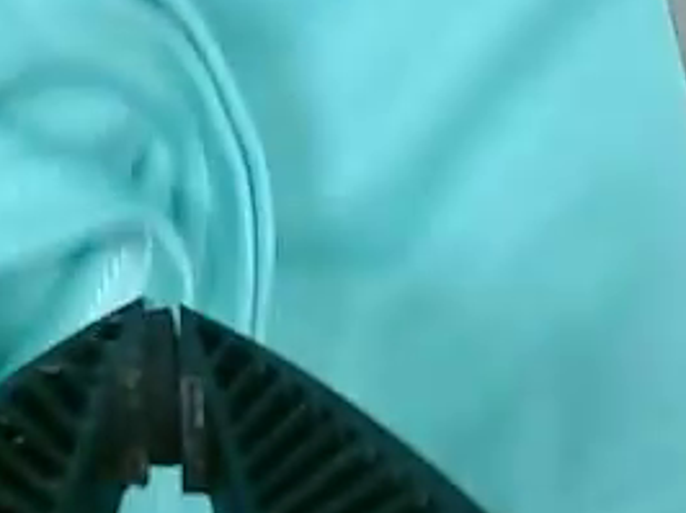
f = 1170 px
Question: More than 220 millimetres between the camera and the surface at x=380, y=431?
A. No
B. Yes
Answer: A. No

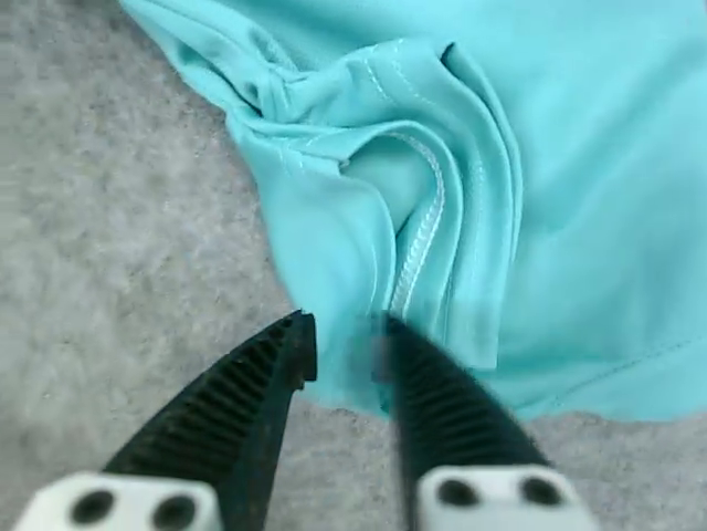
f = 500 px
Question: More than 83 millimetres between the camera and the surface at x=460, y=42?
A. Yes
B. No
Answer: A. Yes

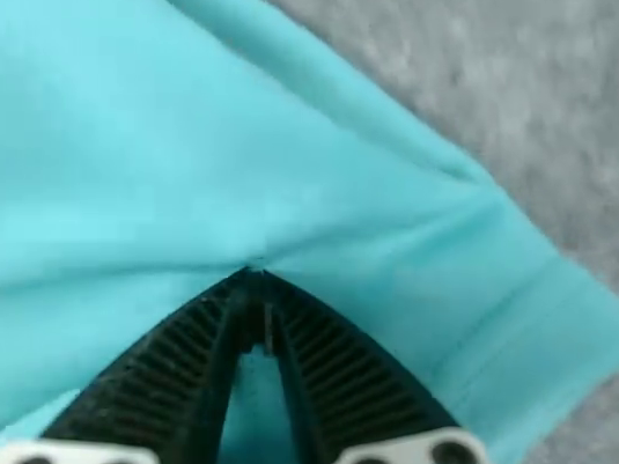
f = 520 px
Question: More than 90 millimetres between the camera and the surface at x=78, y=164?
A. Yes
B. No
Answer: A. Yes

